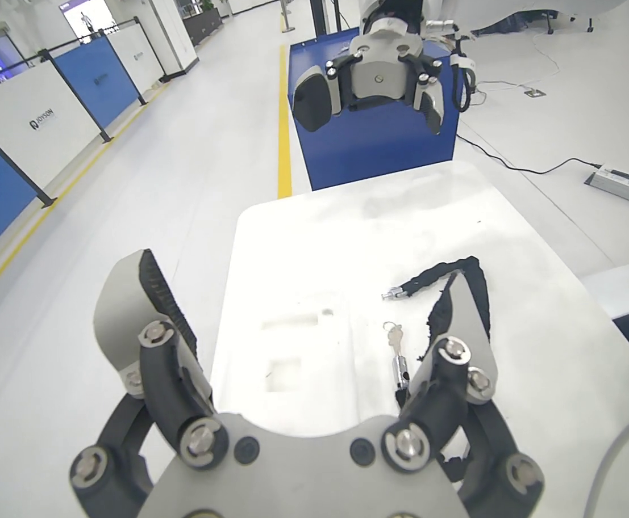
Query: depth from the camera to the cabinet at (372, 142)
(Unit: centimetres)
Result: I'd say 70.6 cm.
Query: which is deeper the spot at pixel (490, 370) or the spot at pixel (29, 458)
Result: That's the spot at pixel (29, 458).
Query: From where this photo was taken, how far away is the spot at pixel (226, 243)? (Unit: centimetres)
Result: 159.4 cm or so.
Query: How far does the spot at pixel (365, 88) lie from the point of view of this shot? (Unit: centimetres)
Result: 28.7 cm from the camera.
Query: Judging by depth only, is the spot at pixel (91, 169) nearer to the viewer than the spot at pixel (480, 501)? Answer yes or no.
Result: no
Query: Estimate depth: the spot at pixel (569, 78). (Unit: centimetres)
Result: About 208.9 cm.
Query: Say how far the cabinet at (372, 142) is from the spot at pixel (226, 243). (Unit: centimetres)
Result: About 113.4 cm.
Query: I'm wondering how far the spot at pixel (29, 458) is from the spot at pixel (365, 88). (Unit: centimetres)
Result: I'd say 173.5 cm.
